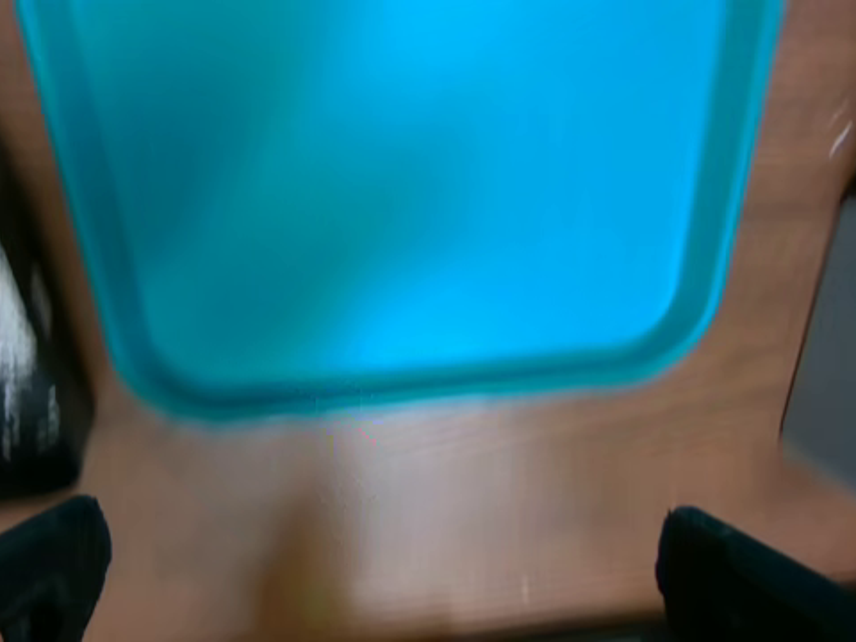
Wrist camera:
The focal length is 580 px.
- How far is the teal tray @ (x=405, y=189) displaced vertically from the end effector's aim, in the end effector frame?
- Up 10mm.
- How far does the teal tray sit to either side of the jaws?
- Right 10mm.
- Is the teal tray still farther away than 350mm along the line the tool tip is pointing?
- No.
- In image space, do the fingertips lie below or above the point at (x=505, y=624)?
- Above.
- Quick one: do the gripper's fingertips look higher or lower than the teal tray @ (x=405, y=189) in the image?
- Lower.
